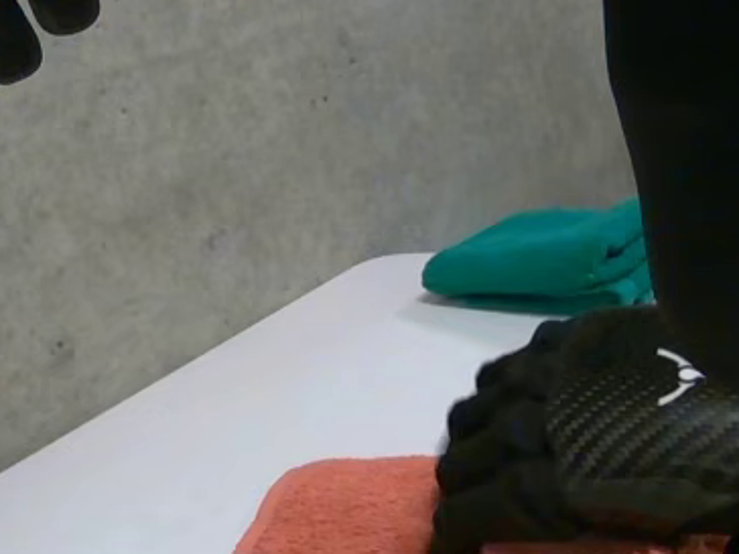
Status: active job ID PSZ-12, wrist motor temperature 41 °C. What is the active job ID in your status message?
PSZ-12
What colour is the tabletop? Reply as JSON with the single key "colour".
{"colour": "white"}
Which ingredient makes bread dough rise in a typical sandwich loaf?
Yeast
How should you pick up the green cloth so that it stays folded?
Slide your fingers under the whole folded stack and lift it gently while keeping it level.
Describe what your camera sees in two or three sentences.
A black robotic hand with a woven-patterned back rests over an orange towel on a smooth tabletop. A folded green cloth lies farther back on the table. Beyond the table edge is a mottled grey concrete-like surface.
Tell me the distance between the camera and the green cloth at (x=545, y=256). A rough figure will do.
67 centimetres
